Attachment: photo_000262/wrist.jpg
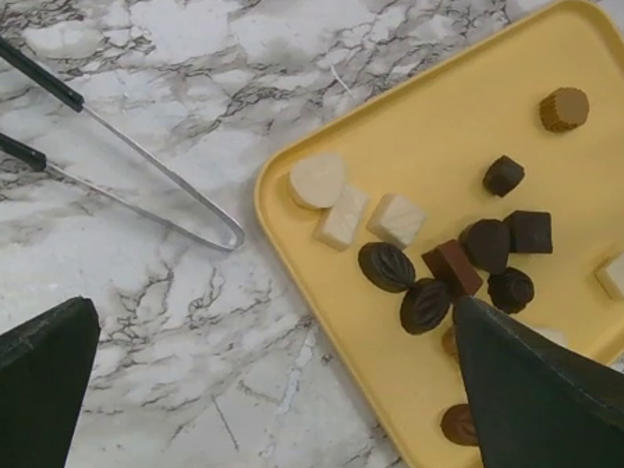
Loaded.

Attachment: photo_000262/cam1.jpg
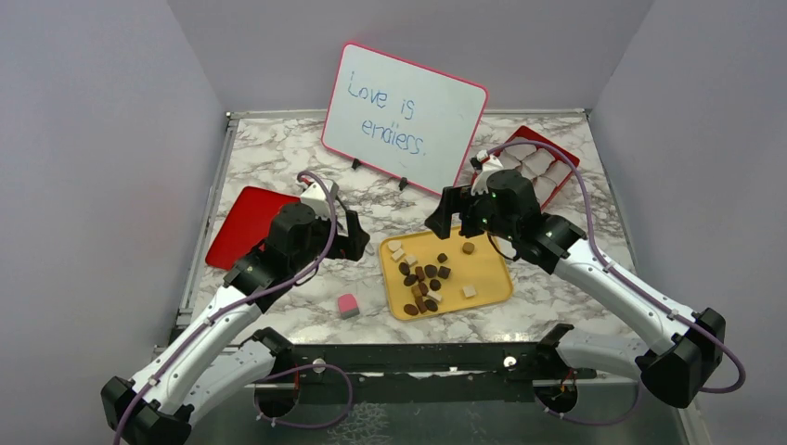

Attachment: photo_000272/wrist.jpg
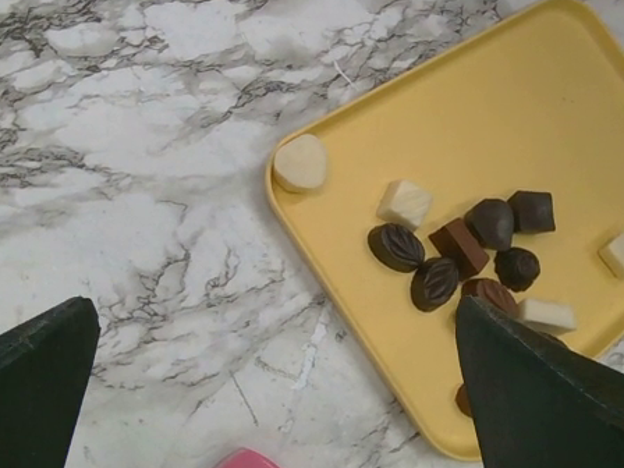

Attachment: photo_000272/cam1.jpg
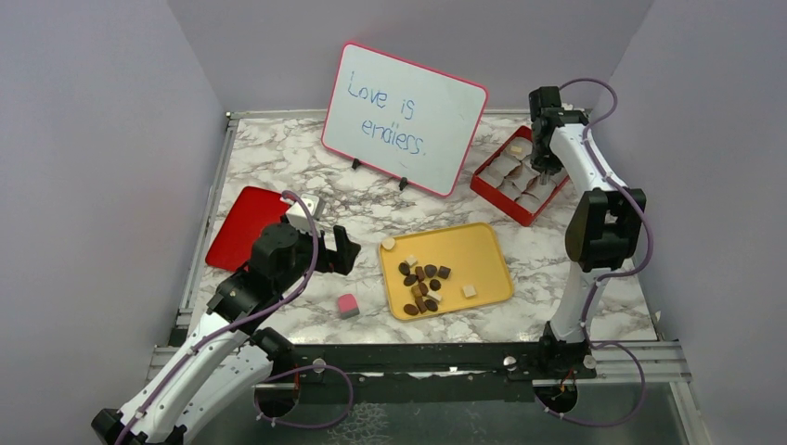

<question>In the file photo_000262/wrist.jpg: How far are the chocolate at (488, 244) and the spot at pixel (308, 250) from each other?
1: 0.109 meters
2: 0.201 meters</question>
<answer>1: 0.109 meters</answer>
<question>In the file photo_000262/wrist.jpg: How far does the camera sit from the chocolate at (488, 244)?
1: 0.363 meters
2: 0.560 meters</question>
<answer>1: 0.363 meters</answer>
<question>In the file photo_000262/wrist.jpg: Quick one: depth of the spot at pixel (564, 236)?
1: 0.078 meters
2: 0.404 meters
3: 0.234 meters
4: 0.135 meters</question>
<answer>2: 0.404 meters</answer>
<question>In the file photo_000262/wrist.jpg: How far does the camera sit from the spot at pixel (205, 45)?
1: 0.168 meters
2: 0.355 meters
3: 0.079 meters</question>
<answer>2: 0.355 meters</answer>
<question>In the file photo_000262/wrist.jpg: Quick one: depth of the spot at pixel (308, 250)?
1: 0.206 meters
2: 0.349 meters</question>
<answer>2: 0.349 meters</answer>
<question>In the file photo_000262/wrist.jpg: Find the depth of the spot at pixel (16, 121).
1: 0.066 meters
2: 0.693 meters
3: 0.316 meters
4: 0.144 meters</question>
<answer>3: 0.316 meters</answer>
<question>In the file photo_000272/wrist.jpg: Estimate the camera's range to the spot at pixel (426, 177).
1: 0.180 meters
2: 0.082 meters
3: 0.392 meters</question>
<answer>3: 0.392 meters</answer>
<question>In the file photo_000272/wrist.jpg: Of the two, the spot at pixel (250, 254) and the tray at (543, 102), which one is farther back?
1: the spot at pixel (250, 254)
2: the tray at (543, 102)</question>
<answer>2: the tray at (543, 102)</answer>
